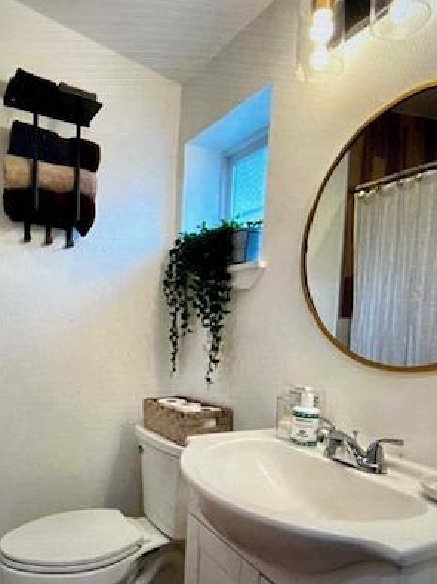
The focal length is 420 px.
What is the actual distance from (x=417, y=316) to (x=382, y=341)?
4.1 inches

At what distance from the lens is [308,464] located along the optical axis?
1.04 metres

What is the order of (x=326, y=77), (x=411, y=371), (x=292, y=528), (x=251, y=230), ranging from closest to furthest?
(x=292, y=528) < (x=411, y=371) < (x=326, y=77) < (x=251, y=230)

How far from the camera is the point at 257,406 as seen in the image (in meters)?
1.46

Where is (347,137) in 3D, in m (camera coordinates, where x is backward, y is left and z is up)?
(-1.25, -0.35, 0.42)

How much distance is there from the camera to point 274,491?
105cm

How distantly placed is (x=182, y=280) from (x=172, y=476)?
822 mm

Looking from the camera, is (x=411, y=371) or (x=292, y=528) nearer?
(x=292, y=528)

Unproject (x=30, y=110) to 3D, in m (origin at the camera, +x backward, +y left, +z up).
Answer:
(-1.67, 0.74, 0.69)

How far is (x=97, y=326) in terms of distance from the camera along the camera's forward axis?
1.80m

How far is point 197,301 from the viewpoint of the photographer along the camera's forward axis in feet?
5.76

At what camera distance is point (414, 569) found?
60 centimetres

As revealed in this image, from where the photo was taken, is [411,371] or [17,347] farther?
[17,347]

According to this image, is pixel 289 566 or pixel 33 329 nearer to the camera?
pixel 289 566

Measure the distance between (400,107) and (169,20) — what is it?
100 cm

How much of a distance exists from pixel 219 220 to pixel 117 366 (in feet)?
2.75

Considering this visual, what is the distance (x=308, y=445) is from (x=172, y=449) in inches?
22.4

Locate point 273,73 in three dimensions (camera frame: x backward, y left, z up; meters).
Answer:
(-1.55, -0.18, 0.74)

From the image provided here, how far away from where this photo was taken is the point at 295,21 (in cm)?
147

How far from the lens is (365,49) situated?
1.22m

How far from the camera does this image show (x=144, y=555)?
4.64ft

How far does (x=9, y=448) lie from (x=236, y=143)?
1.62 metres

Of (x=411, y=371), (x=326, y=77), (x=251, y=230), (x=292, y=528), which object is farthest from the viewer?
(x=251, y=230)
